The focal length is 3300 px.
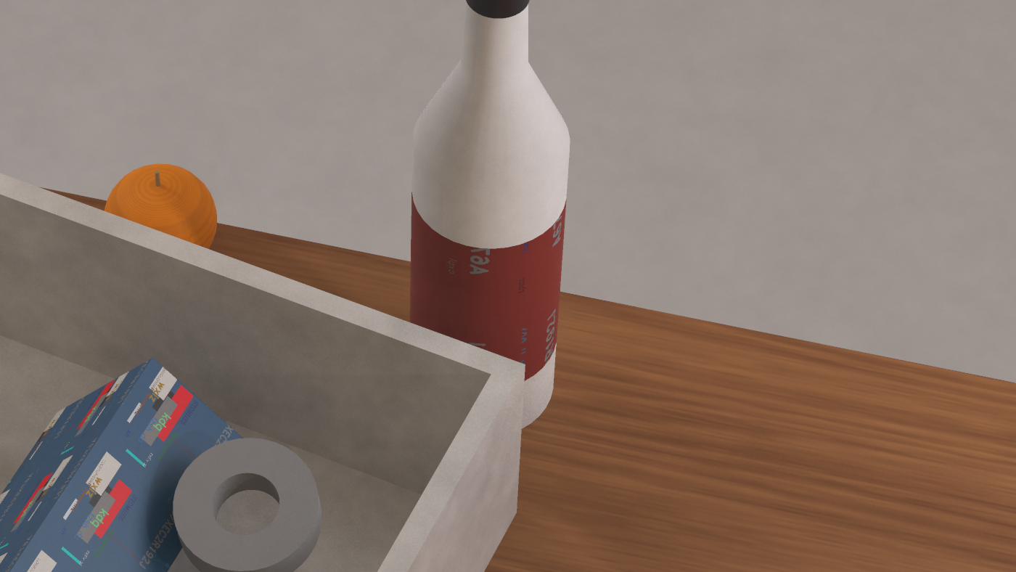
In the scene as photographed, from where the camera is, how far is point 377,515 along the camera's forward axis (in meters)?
1.67

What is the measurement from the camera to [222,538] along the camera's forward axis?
5.050ft

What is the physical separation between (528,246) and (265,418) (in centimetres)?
18.3

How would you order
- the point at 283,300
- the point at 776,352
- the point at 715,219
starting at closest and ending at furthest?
the point at 283,300 < the point at 776,352 < the point at 715,219

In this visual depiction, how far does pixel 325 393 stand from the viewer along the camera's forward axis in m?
1.65

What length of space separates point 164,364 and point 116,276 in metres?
0.06

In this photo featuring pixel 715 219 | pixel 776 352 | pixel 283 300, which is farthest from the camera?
pixel 715 219

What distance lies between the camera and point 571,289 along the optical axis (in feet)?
9.84

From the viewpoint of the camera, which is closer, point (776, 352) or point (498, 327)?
point (498, 327)

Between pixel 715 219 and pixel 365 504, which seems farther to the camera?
pixel 715 219

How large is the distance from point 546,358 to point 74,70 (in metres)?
1.55

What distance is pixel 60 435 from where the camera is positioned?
63.61 inches

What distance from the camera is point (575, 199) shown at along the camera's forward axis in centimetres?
306.9

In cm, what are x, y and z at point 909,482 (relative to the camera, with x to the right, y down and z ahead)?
(20.7, 10.1, 169.8)

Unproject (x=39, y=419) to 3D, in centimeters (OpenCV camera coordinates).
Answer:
(-24.2, 6.9, 170.3)

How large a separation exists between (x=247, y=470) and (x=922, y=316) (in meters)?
1.52

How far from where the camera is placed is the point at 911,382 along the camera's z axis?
5.711 ft

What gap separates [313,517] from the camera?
60.74 inches

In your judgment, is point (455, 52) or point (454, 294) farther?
point (455, 52)

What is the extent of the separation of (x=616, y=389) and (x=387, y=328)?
0.18 metres

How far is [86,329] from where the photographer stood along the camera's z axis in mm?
1700

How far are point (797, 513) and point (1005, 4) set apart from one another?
1.66 meters

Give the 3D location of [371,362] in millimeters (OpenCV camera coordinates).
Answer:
(-67, 38, 1616)
